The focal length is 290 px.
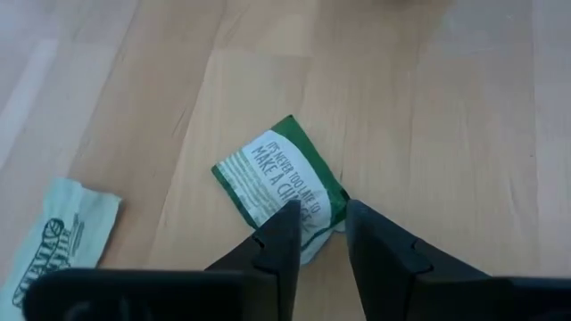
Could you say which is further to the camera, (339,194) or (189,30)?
(189,30)

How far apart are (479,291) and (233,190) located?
82 mm

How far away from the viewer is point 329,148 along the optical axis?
0.112 metres

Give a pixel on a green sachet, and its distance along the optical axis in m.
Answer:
(278, 185), 0.108 m

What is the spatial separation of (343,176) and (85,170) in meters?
0.105

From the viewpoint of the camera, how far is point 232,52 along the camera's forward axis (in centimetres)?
12.7

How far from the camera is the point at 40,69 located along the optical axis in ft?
0.437

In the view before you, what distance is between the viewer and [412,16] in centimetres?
12.5

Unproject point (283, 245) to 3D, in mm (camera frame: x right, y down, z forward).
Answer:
(-1, 20, 70)

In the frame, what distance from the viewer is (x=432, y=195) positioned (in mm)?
104

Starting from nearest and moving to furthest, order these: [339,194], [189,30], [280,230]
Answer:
1. [280,230]
2. [339,194]
3. [189,30]

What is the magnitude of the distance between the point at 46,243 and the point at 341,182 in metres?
0.115

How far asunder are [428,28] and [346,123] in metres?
0.057

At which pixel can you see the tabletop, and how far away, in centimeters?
[447, 106], 11.3 centimeters

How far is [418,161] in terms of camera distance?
0.354ft

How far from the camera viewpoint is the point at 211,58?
0.127 meters

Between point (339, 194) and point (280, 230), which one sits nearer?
point (280, 230)

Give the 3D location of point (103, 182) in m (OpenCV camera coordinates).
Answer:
(-0.074, 0.008, 0.116)

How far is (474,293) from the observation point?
0.138 ft
